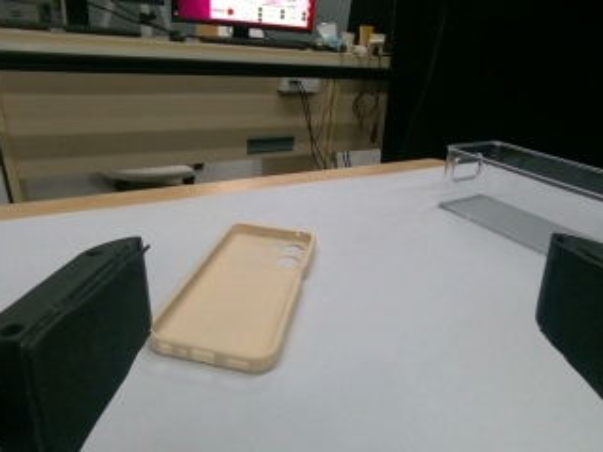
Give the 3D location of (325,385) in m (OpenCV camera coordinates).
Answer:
(0.013, 0.088, 0.226)

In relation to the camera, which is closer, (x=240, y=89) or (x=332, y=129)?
(x=240, y=89)

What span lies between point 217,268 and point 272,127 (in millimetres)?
1380

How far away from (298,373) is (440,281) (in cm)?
16.1

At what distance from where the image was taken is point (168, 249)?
1.146 feet

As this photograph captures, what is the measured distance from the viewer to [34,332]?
0.06 meters

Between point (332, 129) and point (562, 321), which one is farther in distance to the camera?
point (332, 129)

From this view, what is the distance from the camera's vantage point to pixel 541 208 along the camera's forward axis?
1.324ft

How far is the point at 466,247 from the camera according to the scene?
0.40 metres

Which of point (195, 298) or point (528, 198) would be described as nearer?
point (195, 298)

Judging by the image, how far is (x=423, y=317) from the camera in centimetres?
29.1

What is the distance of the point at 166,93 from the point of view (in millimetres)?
1381

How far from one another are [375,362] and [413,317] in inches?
2.34

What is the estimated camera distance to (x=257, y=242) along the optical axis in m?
0.38

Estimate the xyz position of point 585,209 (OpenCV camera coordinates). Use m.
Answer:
(0.261, -0.015, 0.375)

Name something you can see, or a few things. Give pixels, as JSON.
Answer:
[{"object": "monitor", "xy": [244, 10]}]

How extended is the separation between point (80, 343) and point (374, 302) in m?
0.26

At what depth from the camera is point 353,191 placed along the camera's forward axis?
0.52 m
